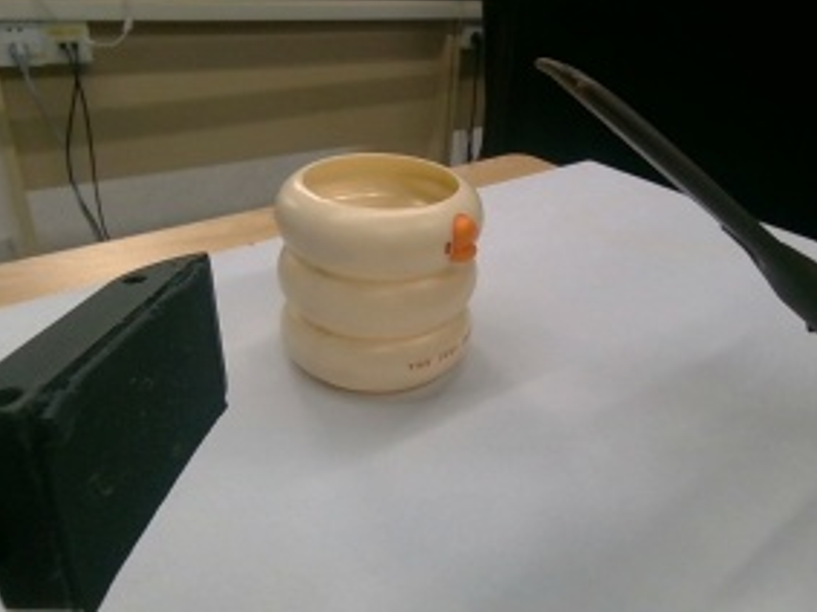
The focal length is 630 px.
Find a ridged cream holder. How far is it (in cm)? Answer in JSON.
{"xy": [379, 215], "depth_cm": 27.7}
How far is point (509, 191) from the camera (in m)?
0.591
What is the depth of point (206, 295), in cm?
8.6
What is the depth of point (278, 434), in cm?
29.1
